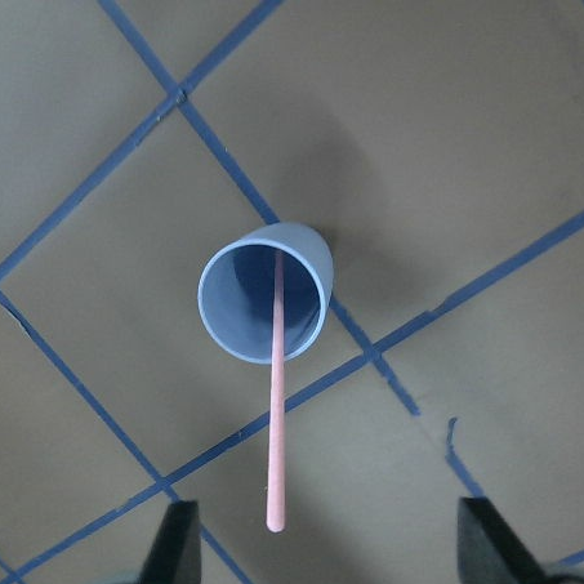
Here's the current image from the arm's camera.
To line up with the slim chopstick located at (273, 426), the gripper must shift left.
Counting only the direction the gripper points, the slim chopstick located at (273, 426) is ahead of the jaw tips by 17.0 centimetres.
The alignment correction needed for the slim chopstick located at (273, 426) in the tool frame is 1.7 centimetres left and 2.6 centimetres down.
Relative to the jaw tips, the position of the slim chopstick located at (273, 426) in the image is higher.
